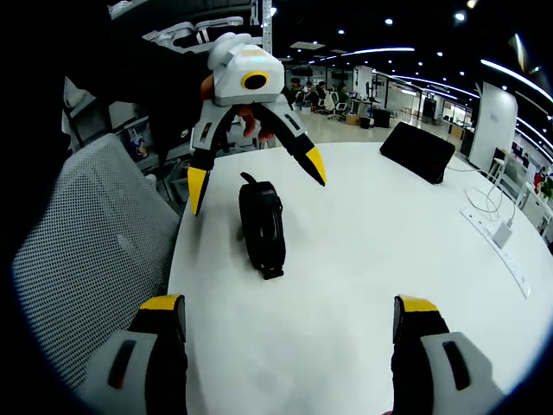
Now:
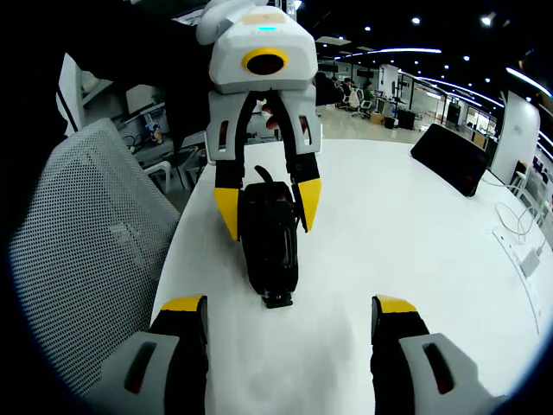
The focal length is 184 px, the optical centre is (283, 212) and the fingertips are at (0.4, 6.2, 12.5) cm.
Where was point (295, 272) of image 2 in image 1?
[283, 246]
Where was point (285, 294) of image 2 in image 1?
[277, 266]
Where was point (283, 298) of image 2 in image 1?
[276, 269]
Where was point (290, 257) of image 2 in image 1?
[278, 234]
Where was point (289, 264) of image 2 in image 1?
[278, 239]
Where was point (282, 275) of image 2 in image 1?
[273, 250]
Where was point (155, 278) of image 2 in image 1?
[157, 282]
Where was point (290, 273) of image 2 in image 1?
[279, 247]
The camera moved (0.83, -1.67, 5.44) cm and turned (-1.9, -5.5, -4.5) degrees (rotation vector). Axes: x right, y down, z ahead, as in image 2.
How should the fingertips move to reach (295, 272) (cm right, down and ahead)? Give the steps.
In image 1: (283, 246)
Lens distortion: small
Corrected for the turn = (283, 246) rotated by (1.9, 5.5, 4.5) degrees = (298, 240)
Parallax in y = 240 - 272 = -32 px
Pixels from centre = 240 - 212 = 28 px
Depth = (focal length · move down - pixels from centre · move ahead) / parallax = (184 · (-1.67) - 28 · 5.44) / (-32) = (-307.28 - 152.32) / (-32) = -459.6 / (-32) = 14.4 cm
Right of the camera ≈ 1.0 cm
Down from the camera ≈ 4.8 cm
From the fingertips = (right, down, depth) - fingertips = (1.0, 4.8, 14.4) - (0.4, 6.2, 12.5) = (0.6, -1.4, 1.9) cm
Would closing now pinch that exact spot? no
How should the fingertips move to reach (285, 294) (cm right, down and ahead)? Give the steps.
In image 1: (277, 266)
Lens distortion: too large to triangulate
Depth by eye ≈ 14.9 cm
Right of the camera ≈ 0.2 cm
Down from the camera ≈ 7.1 cm
From the fingertips = (right, down, depth) - fingertips = (0.2, 7.1, 14.9) - (0.4, 6.2, 12.5) = (-0.2, 0.9, 2.4) cm
Would closing now pinch that exact spot? no
